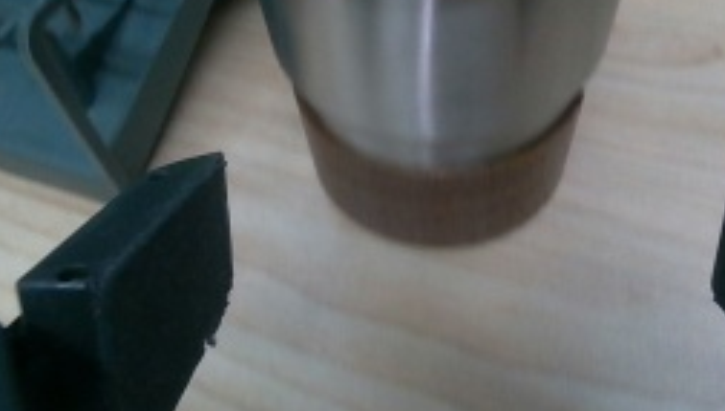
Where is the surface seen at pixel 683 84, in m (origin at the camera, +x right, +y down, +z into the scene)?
(0.093, -0.035, 0.172)

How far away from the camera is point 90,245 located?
0.224 feet

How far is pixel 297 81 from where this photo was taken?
0.119 m

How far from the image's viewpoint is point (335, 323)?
146 millimetres

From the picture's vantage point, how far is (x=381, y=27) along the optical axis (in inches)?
3.63

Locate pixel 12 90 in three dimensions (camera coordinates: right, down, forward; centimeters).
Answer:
(-9.2, -3.1, 17.0)

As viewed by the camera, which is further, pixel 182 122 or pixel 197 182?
pixel 182 122

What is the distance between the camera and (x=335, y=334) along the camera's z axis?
0.144 metres

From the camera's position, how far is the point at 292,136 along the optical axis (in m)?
0.176

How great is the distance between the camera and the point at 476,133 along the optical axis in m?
0.115

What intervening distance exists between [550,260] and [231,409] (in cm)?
7.9

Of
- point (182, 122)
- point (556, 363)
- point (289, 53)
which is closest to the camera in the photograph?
point (289, 53)

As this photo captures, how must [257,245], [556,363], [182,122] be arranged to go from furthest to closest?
[182,122]
[257,245]
[556,363]

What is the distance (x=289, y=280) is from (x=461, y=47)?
79mm

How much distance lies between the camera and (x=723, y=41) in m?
0.179

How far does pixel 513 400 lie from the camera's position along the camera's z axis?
0.132m

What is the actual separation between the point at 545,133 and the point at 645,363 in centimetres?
5.5

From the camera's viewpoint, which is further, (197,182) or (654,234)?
(654,234)

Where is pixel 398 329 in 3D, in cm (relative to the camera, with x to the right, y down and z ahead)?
(0.8, 2.8, 14.3)

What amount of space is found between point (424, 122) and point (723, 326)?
8.4cm

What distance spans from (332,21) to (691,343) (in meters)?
0.104

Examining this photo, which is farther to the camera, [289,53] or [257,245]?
[257,245]

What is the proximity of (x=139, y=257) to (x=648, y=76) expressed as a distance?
15.7 centimetres
